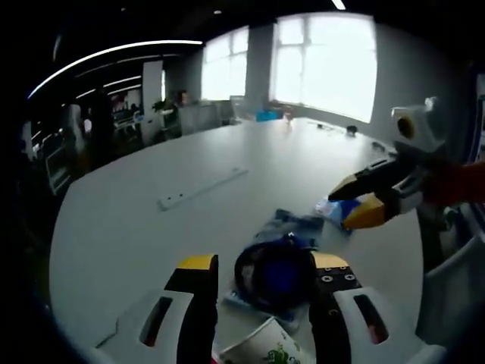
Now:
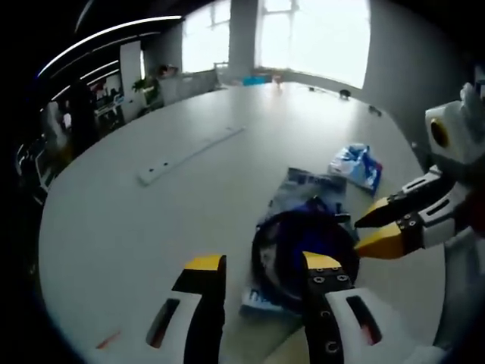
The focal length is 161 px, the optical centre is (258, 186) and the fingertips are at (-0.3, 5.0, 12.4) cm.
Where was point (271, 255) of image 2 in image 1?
[250, 272]
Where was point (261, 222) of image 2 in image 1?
[247, 247]
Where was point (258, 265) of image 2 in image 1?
[239, 277]
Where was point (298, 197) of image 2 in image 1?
[279, 232]
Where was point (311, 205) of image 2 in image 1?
[286, 240]
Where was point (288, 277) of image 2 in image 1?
[260, 288]
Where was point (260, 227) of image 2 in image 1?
[245, 250]
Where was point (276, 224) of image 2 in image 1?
[259, 249]
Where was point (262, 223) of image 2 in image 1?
[248, 248]
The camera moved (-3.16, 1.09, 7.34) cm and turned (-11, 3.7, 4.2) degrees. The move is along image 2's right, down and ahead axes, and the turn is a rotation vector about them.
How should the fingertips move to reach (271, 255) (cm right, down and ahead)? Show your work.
Match in image 1: (250, 272)
Lens distortion: small
With the camera's turn undone = (250, 272) rotated by (11, -3.7, -4.2) degrees = (245, 237)
Parallax in x = 245 − 271 = -26 px
Pixels from centre = 245 − 258 = -13 px
Depth = (focal length × move right − pixels from centre × move ahead) ÷ parallax = (161 × (-3.16) − (-13) × 7.34) ÷ (-26) = (-508.76 − (-95.42)) ÷ (-26) = -413.34 ÷ (-26) = 15.9 cm
Right of the camera ≈ 1.4 cm
Down from the camera ≈ 7.3 cm
From the fingertips = (right, down, depth) − fingertips = (1.4, 7.3, 15.9) − (-0.3, 5.0, 12.4) = (1.7, 2.3, 3.5) cm
Between the fingers? no
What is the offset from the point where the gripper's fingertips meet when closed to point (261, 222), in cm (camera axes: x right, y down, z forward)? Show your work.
Match in image 1: (247, 247)
Lens distortion: small
With the camera's turn undone = (247, 247) rotated by (11, -3.7, -4.2) degrees = (241, 215)
Parallax in x = 241 − 261 = -20 px
Pixels from centre = 241 − 258 = -17 px
Depth = (focal length × move right − pixels from centre × move ahead) ÷ parallax = (161 × (-3.16) − (-17) × 7.34) ÷ (-20) = (-508.76 − (-124.78)) ÷ (-20) = -383.98 ÷ (-20) = 19.2 cm
Right of the camera = (x − centre x) × depth ÷ focal length = (261 − 258) × 19.2 ÷ 161 = 0.4 cm
Down from the camera = (y − centre y) × depth ÷ focal length = (222 − 186) × 19.2 ÷ 161 = 4.3 cm
From the fingertips = (right, down, depth) − fingertips = (0.4, 4.3, 19.2) − (-0.3, 5.0, 12.4) = (0.7, -0.7, 6.8) cm
Between the fingers? no
